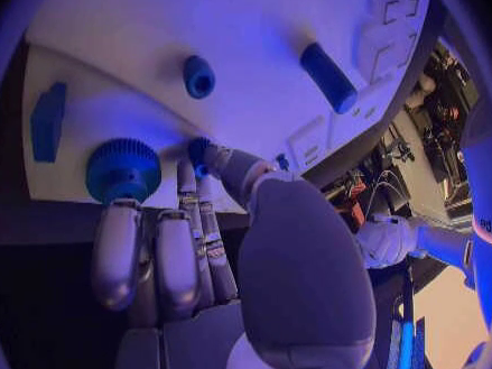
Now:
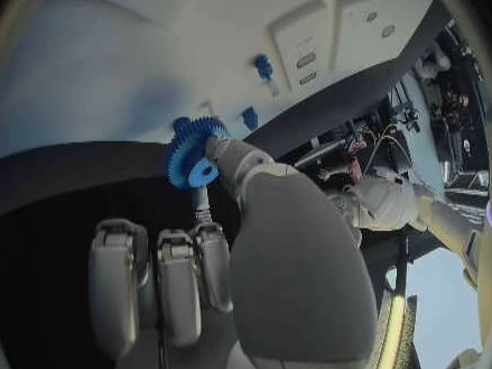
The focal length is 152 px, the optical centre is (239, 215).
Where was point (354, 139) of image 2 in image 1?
[353, 184]
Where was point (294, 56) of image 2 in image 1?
[302, 150]
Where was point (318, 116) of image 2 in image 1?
[320, 177]
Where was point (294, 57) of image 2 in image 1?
[302, 151]
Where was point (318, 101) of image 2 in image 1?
[319, 168]
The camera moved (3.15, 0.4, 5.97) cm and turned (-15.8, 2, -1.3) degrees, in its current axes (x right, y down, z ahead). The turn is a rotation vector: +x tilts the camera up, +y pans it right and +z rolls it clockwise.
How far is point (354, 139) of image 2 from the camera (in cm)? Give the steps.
Same point in image 1: (353, 184)
Lens distortion: too large to triangulate
Estimated depth: about 101.9 cm
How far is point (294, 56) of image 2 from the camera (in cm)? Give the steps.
Same point in image 1: (302, 150)
Lens distortion: too large to triangulate
Estimated depth: about 11.4 cm
